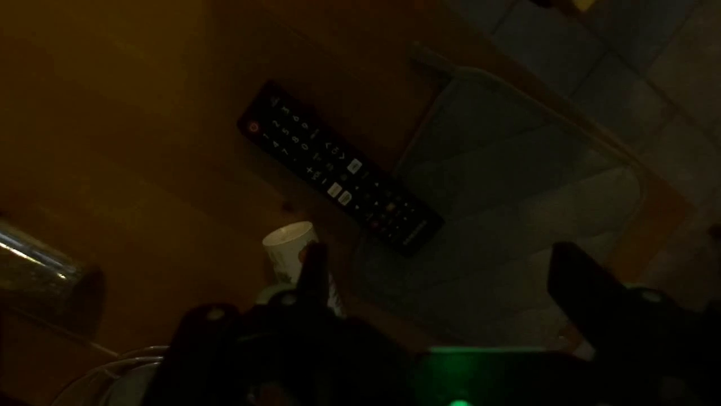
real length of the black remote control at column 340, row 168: 0.17 meters
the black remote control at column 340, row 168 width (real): 0.04 meters
